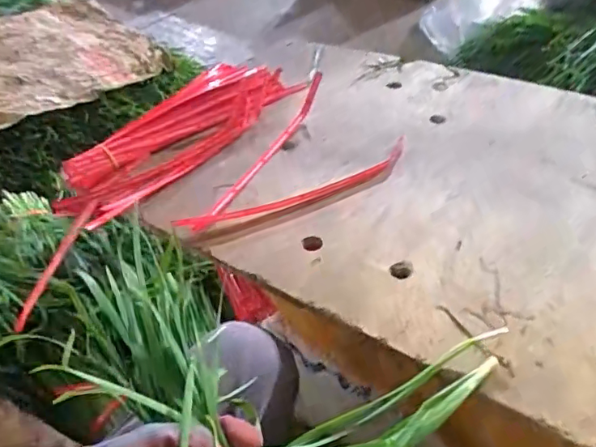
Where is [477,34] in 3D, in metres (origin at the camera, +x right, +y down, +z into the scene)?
(0.529, -0.557, 1.512)

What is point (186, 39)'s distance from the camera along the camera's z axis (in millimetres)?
1810

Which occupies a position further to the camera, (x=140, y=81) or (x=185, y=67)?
(x=185, y=67)

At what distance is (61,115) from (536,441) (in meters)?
1.13

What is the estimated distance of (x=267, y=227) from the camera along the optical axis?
1.856 feet

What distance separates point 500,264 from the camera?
502mm

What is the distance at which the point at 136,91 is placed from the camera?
1.25 meters

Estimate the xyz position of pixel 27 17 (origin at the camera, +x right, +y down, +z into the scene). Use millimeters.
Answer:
(-682, -521, 1296)

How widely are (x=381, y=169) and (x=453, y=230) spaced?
124 millimetres

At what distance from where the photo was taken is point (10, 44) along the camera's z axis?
4.079 feet

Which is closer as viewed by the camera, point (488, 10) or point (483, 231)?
point (483, 231)

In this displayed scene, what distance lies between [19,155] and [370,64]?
29.68 inches

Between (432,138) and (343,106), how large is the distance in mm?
139

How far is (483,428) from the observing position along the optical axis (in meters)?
0.40

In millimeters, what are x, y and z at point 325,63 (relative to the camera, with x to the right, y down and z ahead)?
(47, -268, 858)

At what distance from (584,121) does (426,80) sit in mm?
228

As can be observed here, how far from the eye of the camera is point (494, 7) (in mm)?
1733

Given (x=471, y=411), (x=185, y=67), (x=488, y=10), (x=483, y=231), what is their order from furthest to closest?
(x=488, y=10) → (x=185, y=67) → (x=483, y=231) → (x=471, y=411)

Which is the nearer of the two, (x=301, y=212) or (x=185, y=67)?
(x=301, y=212)

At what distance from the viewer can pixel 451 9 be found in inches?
70.65

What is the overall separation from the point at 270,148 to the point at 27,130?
0.66 metres

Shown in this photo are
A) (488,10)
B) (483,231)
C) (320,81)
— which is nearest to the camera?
(483,231)

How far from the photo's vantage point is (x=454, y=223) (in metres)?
0.55
